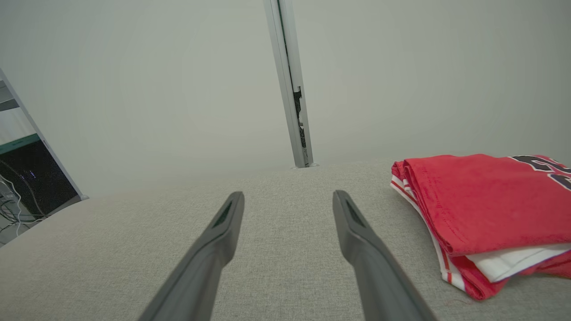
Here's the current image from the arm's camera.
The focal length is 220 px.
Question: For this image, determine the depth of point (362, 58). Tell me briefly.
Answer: That's 592 mm.

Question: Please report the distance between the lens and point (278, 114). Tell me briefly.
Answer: 680 mm or so.

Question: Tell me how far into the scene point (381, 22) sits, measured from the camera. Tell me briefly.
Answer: It's about 550 mm away.

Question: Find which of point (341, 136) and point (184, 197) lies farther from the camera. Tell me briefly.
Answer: My answer is point (341, 136).

